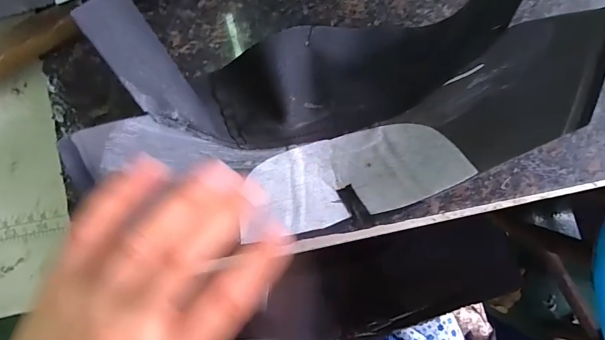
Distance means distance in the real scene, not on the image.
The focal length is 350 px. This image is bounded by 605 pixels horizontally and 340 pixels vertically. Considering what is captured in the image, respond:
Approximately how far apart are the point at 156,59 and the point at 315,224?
141 millimetres

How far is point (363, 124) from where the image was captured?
9.81 inches

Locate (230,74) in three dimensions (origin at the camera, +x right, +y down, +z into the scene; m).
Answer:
(-0.052, -0.070, 0.250)

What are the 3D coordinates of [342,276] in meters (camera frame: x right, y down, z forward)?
(0.042, 0.114, 0.378)

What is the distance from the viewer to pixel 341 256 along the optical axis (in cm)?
38.1

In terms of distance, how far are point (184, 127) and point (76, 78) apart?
0.371 ft

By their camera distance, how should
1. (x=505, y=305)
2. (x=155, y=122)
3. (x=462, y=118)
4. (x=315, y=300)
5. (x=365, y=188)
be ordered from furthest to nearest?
(x=505, y=305), (x=315, y=300), (x=365, y=188), (x=462, y=118), (x=155, y=122)

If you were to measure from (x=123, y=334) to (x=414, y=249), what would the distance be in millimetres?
290

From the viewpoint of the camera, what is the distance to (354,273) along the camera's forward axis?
14.91 inches

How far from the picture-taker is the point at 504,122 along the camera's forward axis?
0.702 ft

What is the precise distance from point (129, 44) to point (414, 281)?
331mm

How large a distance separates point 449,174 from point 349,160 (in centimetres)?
6.7

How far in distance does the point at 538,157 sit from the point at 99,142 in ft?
0.96

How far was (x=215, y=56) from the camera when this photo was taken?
255 mm

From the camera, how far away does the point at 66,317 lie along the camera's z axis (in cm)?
15.4

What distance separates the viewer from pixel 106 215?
0.15 m

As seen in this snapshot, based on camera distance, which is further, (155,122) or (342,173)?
(342,173)

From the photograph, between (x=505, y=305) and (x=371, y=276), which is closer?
(x=371, y=276)

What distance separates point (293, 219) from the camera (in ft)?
0.75

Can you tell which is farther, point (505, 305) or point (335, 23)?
point (505, 305)

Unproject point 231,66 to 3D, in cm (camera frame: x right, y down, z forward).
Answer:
(-5.2, -7.5, 25.0)

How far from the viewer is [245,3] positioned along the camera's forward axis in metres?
0.26

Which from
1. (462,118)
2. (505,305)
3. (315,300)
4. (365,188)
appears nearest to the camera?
(462,118)
